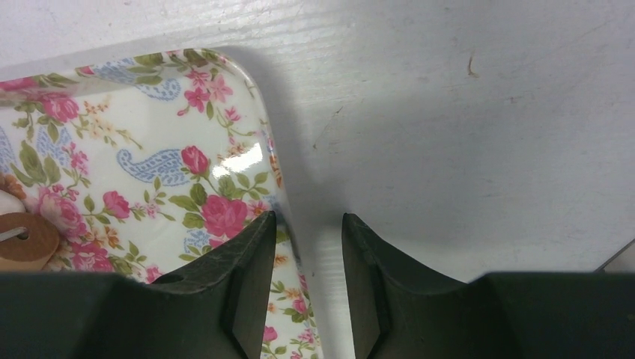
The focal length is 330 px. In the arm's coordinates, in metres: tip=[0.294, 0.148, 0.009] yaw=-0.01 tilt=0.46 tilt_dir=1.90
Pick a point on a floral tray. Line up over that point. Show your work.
Floral tray: at (138, 153)
Where the gripper would land: (309, 214)
Offset right in the image ≈ -0.077 m
Offset up in the image ≈ 0.027 m
Image right, in the arm's axes = (cos(yaw), sin(yaw)) = (cos(-0.01), sin(-0.01)) = (1.000, -0.010)
Image up, in the arm's axes = (-sin(yaw), cos(yaw)) = (0.010, 1.000)
Move = offset right * image right + offset up * image up = -0.077 * (1.000, -0.010) + 0.027 * (0.010, 1.000) = (-0.077, 0.028) m
New position = tip + move = (0.294, 0.148) + (-0.077, 0.028) = (0.217, 0.176) m
Distance to move = sqrt((-0.077)^2 + 0.028^2) = 0.082 m
Lined up before moving (within 0.02 m)? 0.082 >= 0.02, so no
